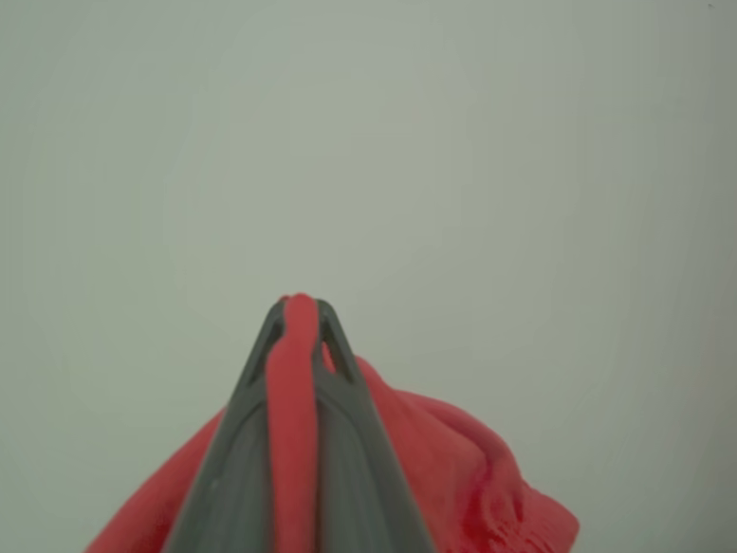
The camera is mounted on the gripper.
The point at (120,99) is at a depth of 36.7 cm.
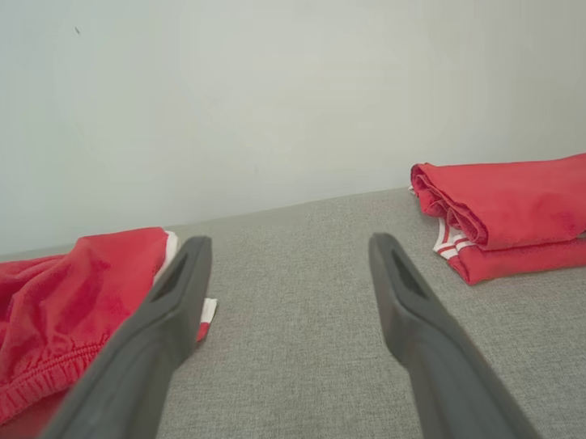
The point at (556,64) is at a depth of 50.9 cm.
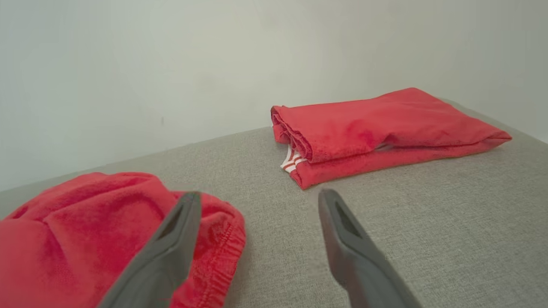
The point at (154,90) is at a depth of 55.1 cm.
